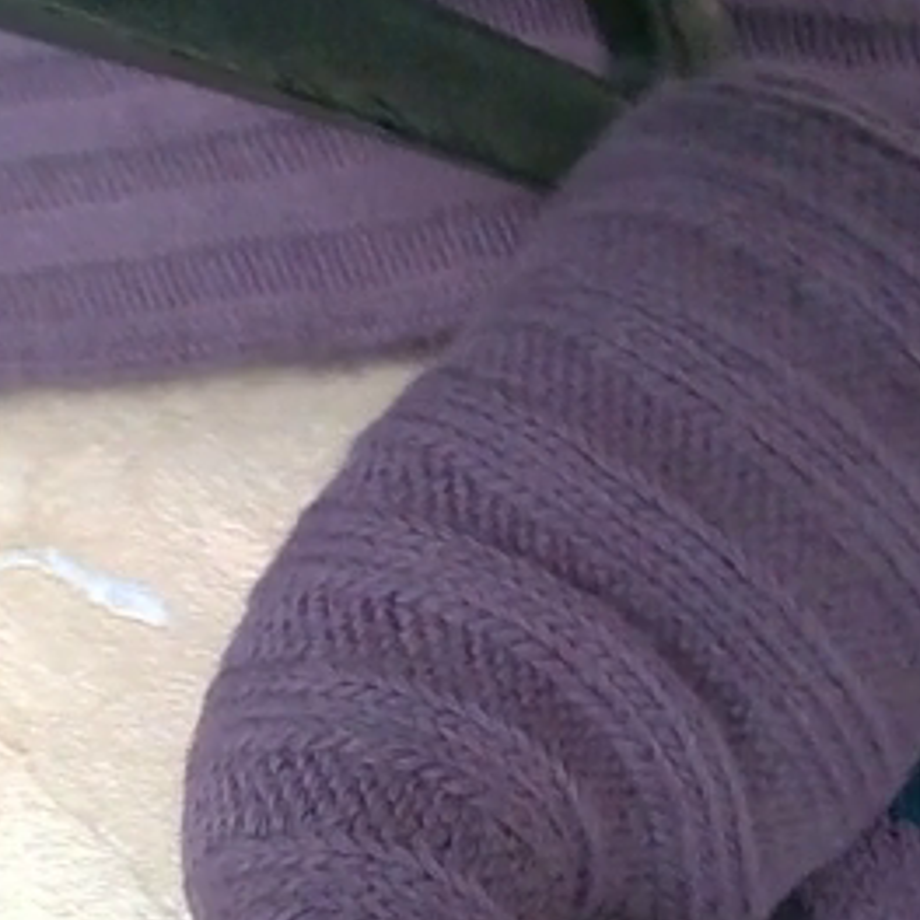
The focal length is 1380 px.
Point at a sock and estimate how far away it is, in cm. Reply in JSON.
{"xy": [638, 606], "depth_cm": 8.0}
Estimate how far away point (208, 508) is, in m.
0.137
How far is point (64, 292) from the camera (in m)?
0.144
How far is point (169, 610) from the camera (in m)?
0.134
